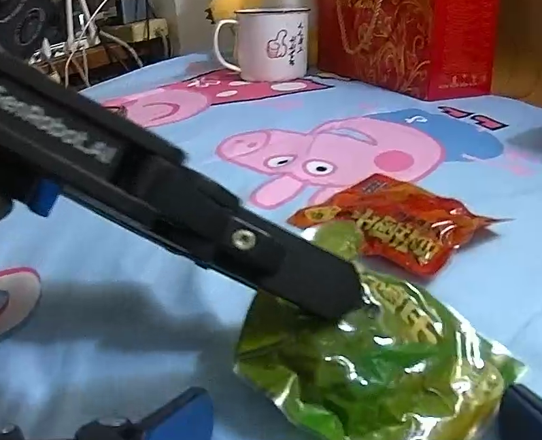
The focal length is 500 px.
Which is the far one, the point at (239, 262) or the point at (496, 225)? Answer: the point at (496, 225)
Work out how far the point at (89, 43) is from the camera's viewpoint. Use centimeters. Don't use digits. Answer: eighty-three centimetres
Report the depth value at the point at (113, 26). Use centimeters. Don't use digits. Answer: eighty-five centimetres
